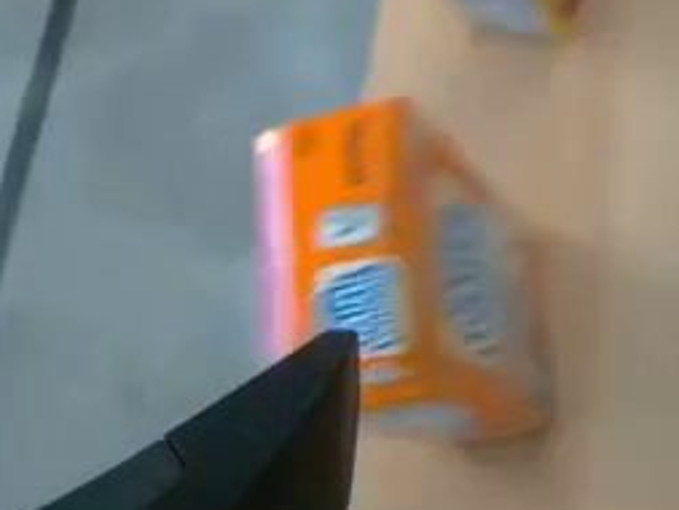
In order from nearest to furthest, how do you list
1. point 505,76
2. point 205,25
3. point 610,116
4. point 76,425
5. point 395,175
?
point 395,175 < point 610,116 < point 505,76 < point 76,425 < point 205,25

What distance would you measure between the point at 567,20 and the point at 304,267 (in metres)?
0.17

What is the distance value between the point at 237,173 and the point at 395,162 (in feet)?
4.88

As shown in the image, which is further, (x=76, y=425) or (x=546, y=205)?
(x=76, y=425)

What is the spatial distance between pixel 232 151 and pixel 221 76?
16.8 cm

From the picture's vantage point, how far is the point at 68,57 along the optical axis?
1.95 meters

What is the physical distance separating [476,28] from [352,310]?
0.18 meters

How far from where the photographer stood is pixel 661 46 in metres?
0.30

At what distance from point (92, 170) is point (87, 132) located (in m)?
0.09

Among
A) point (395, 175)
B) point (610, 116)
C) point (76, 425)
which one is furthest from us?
point (76, 425)

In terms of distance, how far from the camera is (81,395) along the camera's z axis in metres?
1.70

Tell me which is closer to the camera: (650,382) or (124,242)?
(650,382)

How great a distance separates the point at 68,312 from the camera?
5.782ft

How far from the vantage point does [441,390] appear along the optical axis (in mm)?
200

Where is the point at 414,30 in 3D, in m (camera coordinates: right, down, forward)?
(0.032, -0.092, 0.354)

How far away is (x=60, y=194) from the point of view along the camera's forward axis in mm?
1853

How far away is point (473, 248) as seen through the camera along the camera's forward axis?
240 millimetres

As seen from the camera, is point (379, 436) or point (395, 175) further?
point (379, 436)

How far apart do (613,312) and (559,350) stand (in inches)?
0.88

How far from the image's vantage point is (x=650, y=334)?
0.920 ft

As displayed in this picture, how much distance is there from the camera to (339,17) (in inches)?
65.11

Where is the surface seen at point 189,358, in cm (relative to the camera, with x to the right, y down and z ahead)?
(-25.9, 18.2, 161.1)

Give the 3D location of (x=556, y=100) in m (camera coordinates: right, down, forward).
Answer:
(0.082, -0.058, 0.317)
